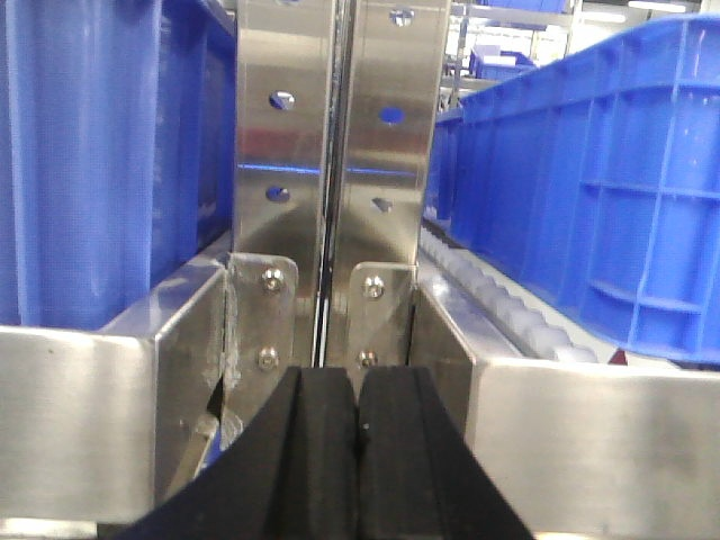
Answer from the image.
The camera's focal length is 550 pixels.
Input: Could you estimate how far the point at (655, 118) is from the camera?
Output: approx. 26.4cm
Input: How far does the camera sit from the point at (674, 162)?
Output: approx. 26.2cm
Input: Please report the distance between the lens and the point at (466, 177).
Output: approx. 57.8cm
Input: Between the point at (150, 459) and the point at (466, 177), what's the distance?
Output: approx. 45.2cm
